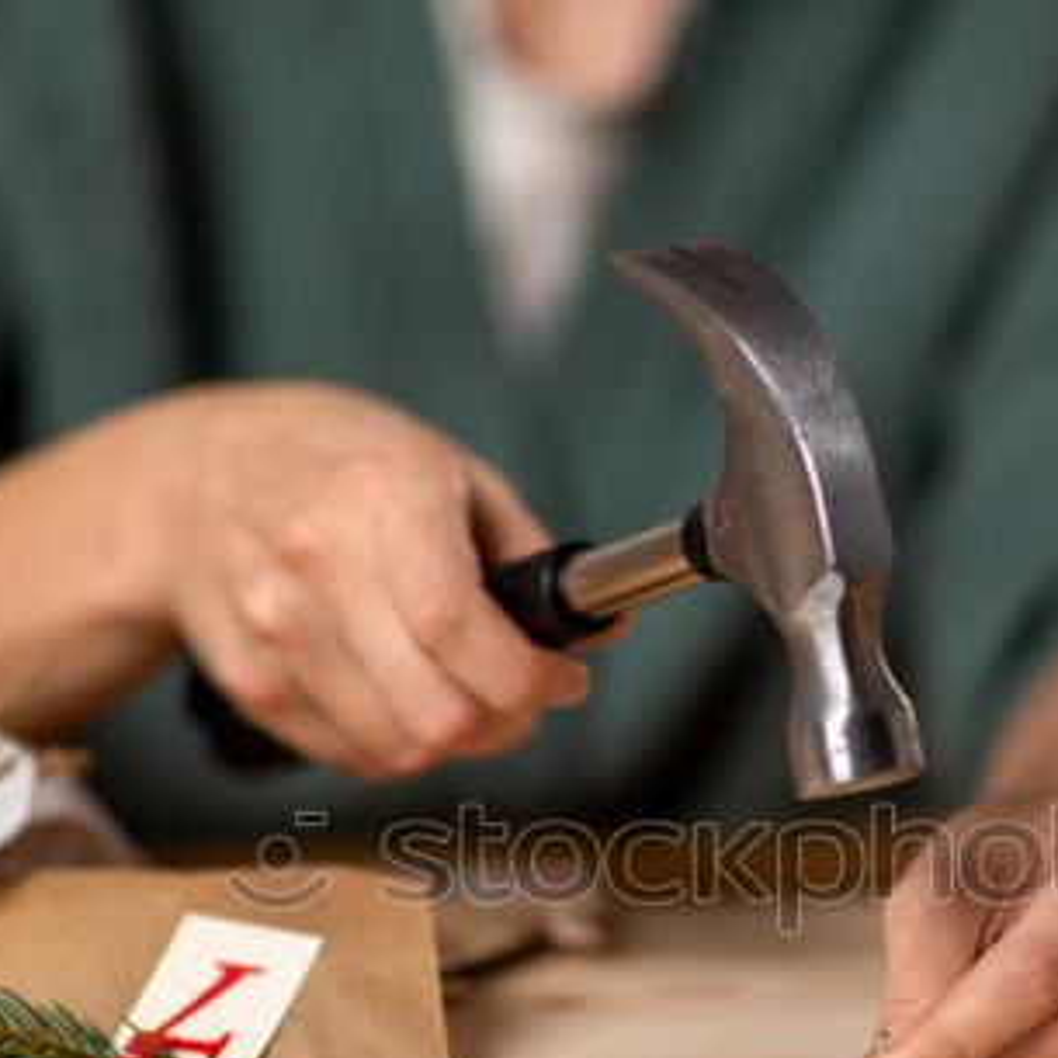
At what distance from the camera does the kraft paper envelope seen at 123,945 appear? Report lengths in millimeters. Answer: Roughly 1021 mm
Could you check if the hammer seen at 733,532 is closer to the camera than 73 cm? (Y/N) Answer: N
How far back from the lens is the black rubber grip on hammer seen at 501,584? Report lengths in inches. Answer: Roughly 40.8 in
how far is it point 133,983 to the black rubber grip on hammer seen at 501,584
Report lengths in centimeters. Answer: Roughly 12.3 cm
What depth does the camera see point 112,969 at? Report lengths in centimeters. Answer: Roughly 101.4 cm
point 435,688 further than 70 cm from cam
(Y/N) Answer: Y
